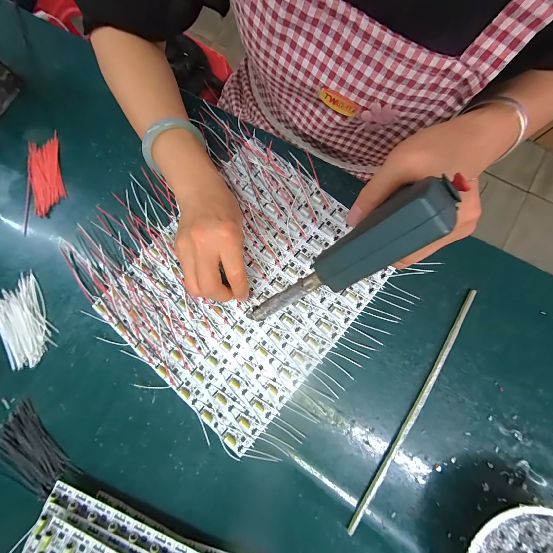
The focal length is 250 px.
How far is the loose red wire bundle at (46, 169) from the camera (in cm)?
32.2
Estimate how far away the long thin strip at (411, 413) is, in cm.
26.2
